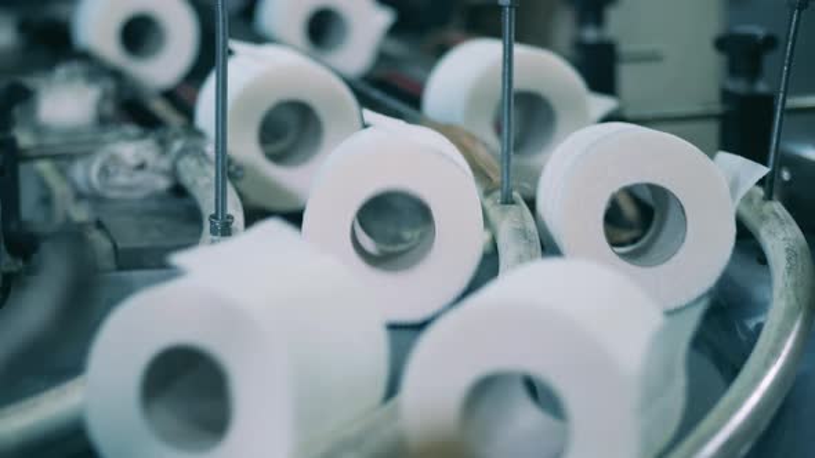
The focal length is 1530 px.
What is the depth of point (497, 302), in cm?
66.6
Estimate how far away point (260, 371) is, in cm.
67.2
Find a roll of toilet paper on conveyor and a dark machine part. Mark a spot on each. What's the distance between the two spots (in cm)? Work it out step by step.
Roll of toilet paper on conveyor: at (670, 195), depth ≈ 85.2 cm
Dark machine part: at (746, 93), depth ≈ 116.8 cm
Difference across the image ≈ 14.1 cm
Depth difference = 116.8 - 85.2 = 31.6 cm
Straight-line distance = √(difference across the image² + depth difference²) = √(14.1² + 31.6²) = 34.6 cm
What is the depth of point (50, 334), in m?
0.778
